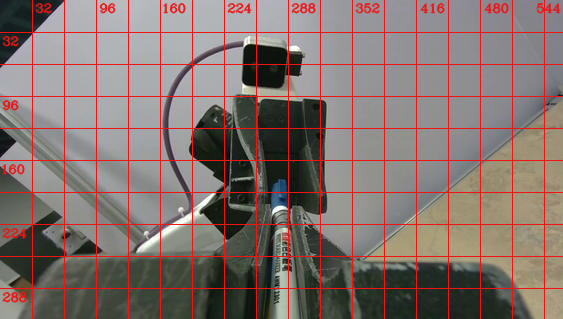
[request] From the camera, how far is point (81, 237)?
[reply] 102.8 cm
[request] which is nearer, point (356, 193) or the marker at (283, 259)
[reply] the marker at (283, 259)
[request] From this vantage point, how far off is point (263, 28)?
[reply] 65.6 cm
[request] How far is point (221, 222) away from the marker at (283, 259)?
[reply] 30.0 cm
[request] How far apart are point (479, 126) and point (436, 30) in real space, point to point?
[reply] 26.5 cm
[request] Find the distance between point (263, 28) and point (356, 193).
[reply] 46.5 cm
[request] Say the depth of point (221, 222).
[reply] 38.3 cm
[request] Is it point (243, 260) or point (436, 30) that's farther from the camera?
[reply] point (436, 30)
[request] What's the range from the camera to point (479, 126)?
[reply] 72.6 cm
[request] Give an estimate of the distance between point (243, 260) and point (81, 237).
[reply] 122.6 cm
